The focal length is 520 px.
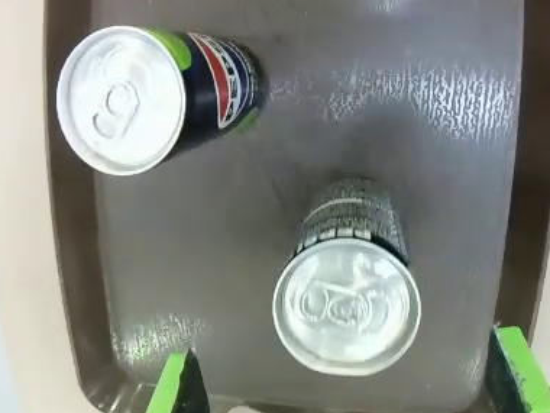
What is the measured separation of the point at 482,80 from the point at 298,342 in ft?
0.56

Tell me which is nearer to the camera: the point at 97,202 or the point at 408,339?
the point at 408,339

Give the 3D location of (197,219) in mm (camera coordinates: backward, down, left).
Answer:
(-311, 8, 47)

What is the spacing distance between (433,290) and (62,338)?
0.27 metres

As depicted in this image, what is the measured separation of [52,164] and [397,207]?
203 mm

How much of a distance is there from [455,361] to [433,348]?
0.02m

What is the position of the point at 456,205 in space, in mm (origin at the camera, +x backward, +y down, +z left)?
(-279, -1, -101)

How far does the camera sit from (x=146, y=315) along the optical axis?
0.34m

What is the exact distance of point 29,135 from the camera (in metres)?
0.32

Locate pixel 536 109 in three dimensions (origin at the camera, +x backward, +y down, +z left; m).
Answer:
(-0.251, -0.053, -0.138)

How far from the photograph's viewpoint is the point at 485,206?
0.28m

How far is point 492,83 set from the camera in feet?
0.84

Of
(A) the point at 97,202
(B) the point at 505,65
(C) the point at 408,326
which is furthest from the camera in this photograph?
(A) the point at 97,202

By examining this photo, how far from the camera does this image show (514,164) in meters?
0.27

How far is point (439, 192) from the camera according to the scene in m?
0.28

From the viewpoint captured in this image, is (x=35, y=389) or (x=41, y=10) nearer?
(x=41, y=10)

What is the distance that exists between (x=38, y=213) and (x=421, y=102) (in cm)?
25.8

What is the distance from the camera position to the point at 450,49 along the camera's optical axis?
0.26 m

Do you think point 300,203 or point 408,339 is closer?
point 408,339

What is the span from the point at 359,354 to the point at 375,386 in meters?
0.15

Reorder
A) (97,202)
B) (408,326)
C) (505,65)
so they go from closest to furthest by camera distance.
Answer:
(408,326), (505,65), (97,202)

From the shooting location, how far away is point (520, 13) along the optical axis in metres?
0.24

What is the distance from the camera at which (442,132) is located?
270 millimetres
